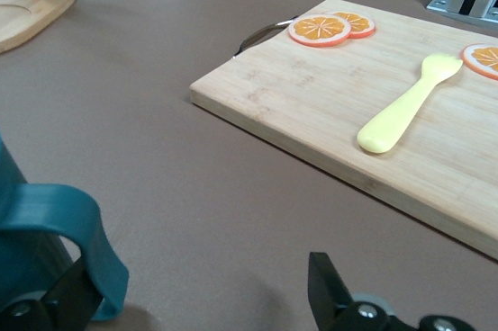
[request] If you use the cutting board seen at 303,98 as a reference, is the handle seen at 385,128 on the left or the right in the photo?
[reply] right
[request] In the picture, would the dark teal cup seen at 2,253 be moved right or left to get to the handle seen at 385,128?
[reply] right
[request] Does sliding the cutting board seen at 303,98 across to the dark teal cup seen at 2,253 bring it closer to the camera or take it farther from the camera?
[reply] closer
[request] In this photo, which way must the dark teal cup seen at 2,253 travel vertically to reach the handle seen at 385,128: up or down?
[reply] up
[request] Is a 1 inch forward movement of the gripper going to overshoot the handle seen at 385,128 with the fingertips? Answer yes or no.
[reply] no
